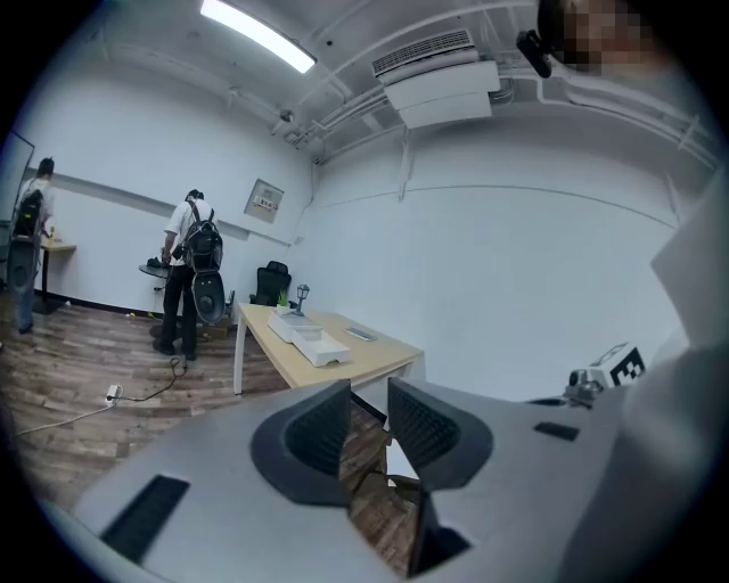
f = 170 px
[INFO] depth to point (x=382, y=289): 61 in
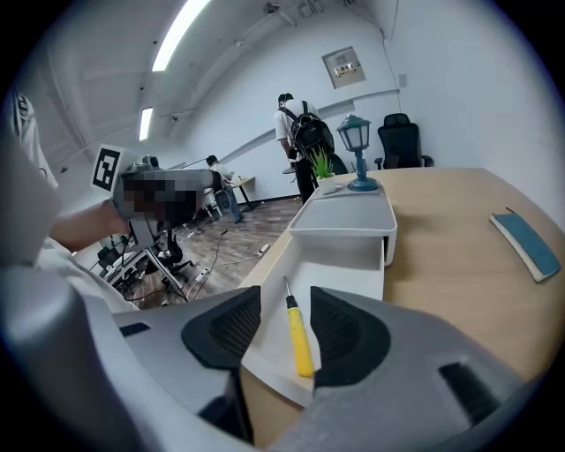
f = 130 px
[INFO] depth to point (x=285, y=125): 44 in
